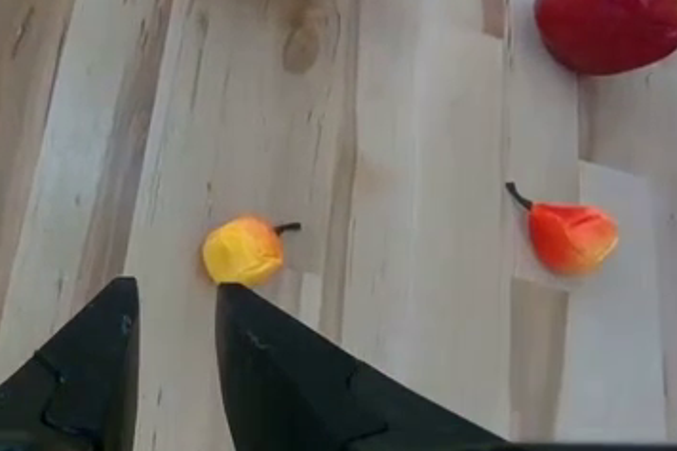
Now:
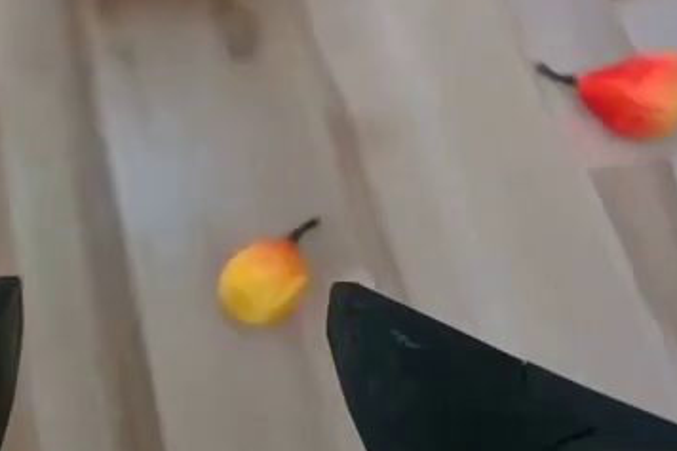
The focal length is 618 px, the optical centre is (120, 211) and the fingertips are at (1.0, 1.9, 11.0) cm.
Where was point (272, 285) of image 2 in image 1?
[252, 257]
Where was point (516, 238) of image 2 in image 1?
[439, 304]
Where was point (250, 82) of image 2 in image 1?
[291, 92]
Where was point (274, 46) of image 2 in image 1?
[322, 72]
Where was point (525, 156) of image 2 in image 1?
[471, 246]
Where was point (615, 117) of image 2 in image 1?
[545, 244]
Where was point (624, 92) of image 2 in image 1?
[561, 228]
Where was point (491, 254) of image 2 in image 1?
[417, 306]
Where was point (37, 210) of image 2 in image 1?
[77, 113]
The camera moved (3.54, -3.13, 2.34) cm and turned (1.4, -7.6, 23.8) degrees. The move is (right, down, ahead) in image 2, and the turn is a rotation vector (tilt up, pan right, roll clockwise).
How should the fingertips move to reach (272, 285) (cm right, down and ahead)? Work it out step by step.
In image 1: (252, 257)
Lens distortion: small
Without the rotation = (252, 257) rotated by (-1.4, 7.6, -23.8) degrees = (350, 197)
Parallax in y = 197 − 285 = -88 px
Pixels from centre = 197 − 211 = -14 px
Depth = (focal length × move down − pixels from centre × move ahead) ÷ parallax = (618 × (-3.13) − (-14) × 2.34) ÷ (-88) = (-1934.34 − (-32.76)) ÷ (-88) = -1901.58 ÷ (-88) = 21.6 cm
Right of the camera = (x − centre x) × depth ÷ focal length = (272 − 120) × 21.6 ÷ 618 = 5.3 cm
Down from the camera = (y − centre y) × depth ÷ focal length = (285 − 211) × 21.6 ÷ 618 = 2.6 cm
From the fingertips = (right, down, depth) − fingertips = (5.3, 2.6, 21.6) − (1.0, 1.9, 11.0) = (4.3, 0.7, 10.6) cm
Between the fingers? no
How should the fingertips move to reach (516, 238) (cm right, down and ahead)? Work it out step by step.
In image 1: (439, 304)
Lens distortion: small
Without the rotation = (439, 304) rotated by (-1.4, 7.6, -23.8) degrees = (565, 161)
Parallax in y = 161 − 238 = -77 px
Pixels from centre = 161 − 211 = -50 px
Depth = (focal length × move down − pixels from centre × move ahead) ÷ parallax = (618 × (-3.13) − (-50) × 2.34) ÷ (-77) = (-1934.34 − (-117)) ÷ (-77) = -1817.34 ÷ (-77) = 23.6 cm
Right of the camera ≈ 15.3 cm
Down from the camera ≈ 1.1 cm
From the fingertips = (right, down, depth) − fingertips = (15.3, 1.1, 23.6) − (1.0, 1.9, 11.0) = (14.3, -0.8, 12.6) cm
Between the fingers? no
